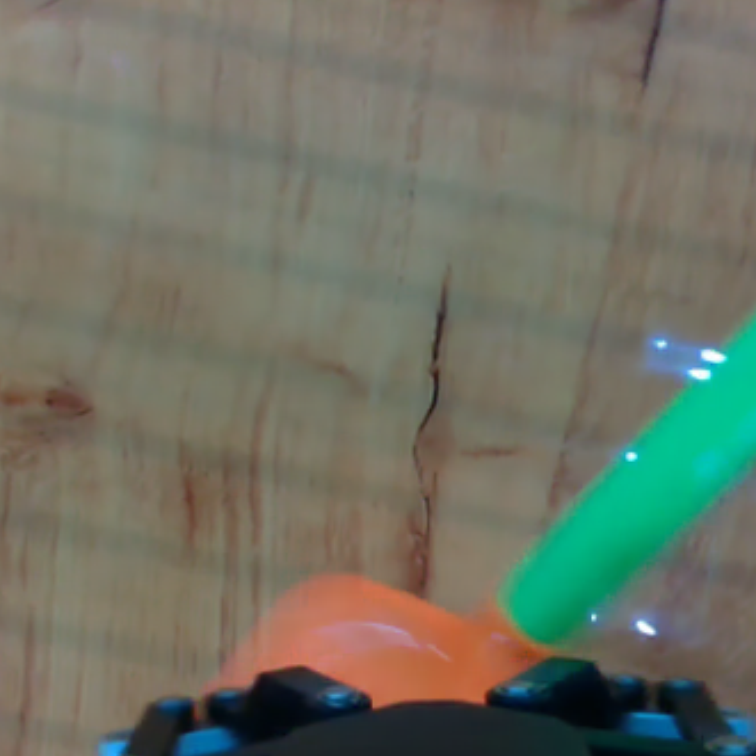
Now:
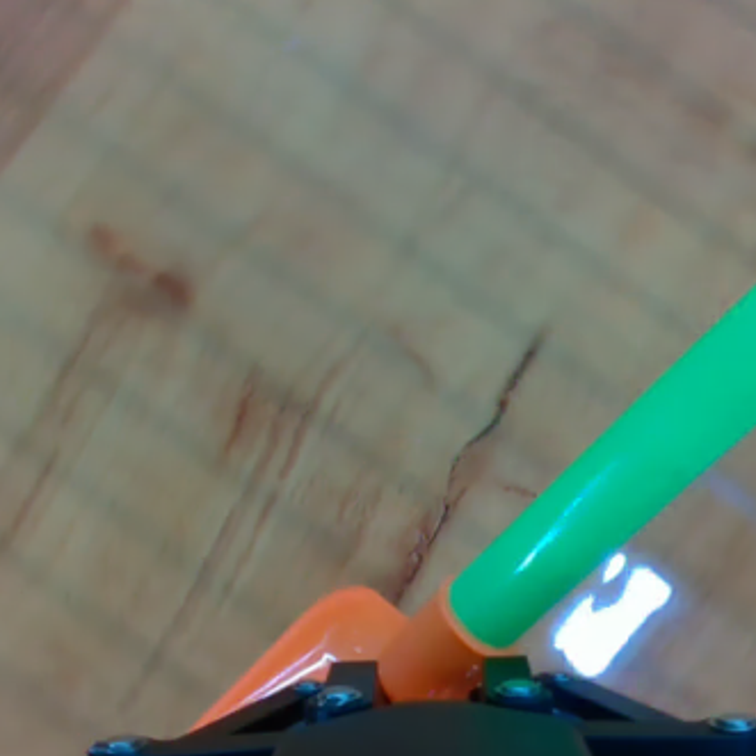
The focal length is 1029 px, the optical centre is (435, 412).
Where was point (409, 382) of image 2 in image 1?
[337, 394]
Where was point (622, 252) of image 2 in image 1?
[489, 175]
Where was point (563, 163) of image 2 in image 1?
[392, 112]
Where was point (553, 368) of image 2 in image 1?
[471, 320]
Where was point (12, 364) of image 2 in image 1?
out of view
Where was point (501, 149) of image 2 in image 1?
[326, 125]
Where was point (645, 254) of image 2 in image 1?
[513, 167]
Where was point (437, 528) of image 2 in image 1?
[426, 524]
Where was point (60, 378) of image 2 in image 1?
[0, 536]
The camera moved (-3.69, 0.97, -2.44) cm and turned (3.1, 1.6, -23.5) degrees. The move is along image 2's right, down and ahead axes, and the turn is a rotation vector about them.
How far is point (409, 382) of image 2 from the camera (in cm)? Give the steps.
In image 1: (337, 394)
Lens distortion: small
With the camera's turn undone = (337, 394) rotated by (-3.1, -1.6, 23.5) degrees = (313, 405)
Disparity in x = 313 - 409 = -96 px
Pixels from centre = 313 - 435 = -122 px
Depth = (focal length * move right - pixels from centre * move ahead) / disparity = (1029 * (-3.69) - (-122) * (-2.44)) / (-96) = (-3797.01 - 297.68) / (-96) = -4094.69 / (-96) = 42.7 cm
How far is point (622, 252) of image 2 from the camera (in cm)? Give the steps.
In image 1: (489, 175)
Lens distortion: small
With the camera's turn undone = (489, 175) rotated by (-3.1, -1.6, 23.5) degrees = (538, 267)
Disparity in x = 538 - 622 = -84 px
Pixels from centre = 538 - 435 = 103 px
Depth = (focal length * move right - pixels from centre * move ahead) / disparity = (1029 * (-3.69) - 103 * (-2.44)) / (-84) = (-3797.01 - (-251.32)) / (-84) = -3545.69 / (-84) = 42.2 cm
